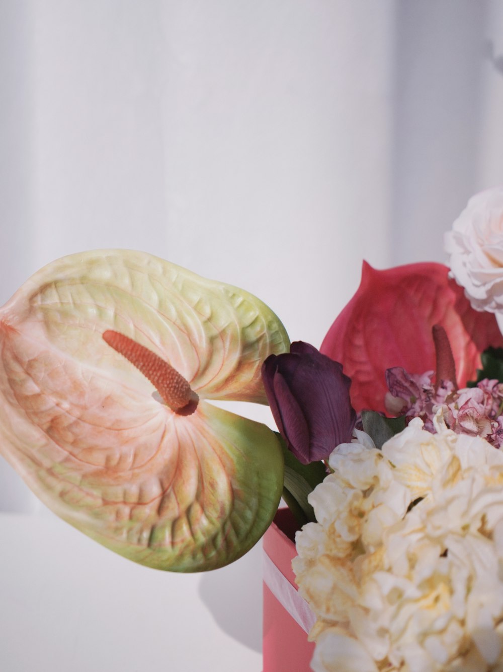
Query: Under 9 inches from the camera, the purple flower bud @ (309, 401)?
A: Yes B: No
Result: B: No
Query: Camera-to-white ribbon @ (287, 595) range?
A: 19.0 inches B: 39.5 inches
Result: A: 19.0 inches
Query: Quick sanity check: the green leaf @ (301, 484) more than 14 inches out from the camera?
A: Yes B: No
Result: A: Yes
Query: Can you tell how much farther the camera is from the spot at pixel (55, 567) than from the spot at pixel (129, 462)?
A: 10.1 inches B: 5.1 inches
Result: A: 10.1 inches
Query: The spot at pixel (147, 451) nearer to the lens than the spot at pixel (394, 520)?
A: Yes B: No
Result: B: No
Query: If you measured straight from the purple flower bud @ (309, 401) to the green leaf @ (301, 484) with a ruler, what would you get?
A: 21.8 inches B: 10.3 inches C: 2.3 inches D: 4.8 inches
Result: C: 2.3 inches
